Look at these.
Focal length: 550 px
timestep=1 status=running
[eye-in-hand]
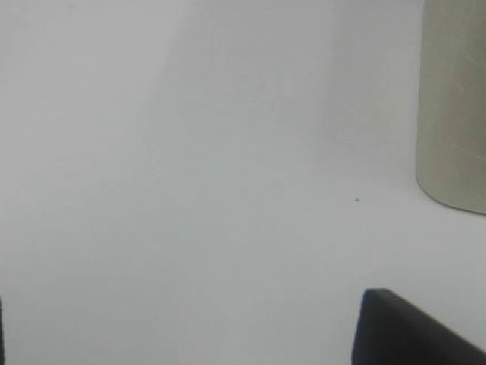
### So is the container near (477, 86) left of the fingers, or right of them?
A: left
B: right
B: right

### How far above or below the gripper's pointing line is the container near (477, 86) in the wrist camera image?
4 mm up

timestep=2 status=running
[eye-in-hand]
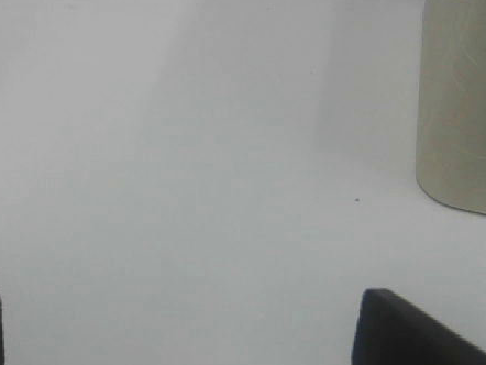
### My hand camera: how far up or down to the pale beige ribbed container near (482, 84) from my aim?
5 mm up

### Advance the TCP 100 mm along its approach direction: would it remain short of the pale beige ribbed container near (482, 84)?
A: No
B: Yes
B: Yes

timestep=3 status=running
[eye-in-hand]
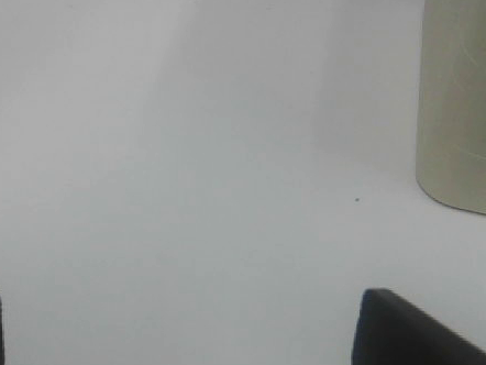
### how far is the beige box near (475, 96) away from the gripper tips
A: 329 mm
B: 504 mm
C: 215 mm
A: 329 mm

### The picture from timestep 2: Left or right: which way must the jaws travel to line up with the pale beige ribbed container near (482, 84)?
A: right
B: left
A: right

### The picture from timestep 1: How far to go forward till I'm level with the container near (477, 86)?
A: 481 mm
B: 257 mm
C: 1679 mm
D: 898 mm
B: 257 mm

